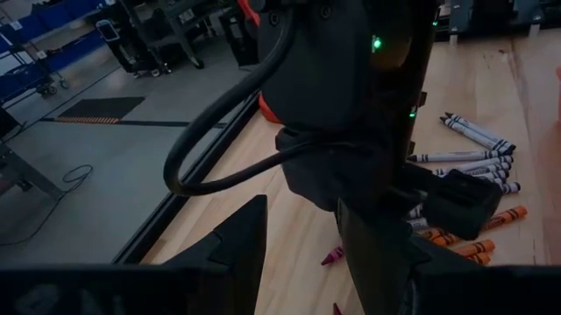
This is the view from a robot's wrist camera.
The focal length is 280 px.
[request] If the camera were rotated 180 degrees about its viewing axis, would the silvery grey crayon seen at (476, 136) appear to the right of the gripper?
[reply] No
[request] Suppose the arm on whichever side of the frame is closer handles the silvery grey crayon seen at (476, 136). Is that the right-side arm?
[reply] Yes
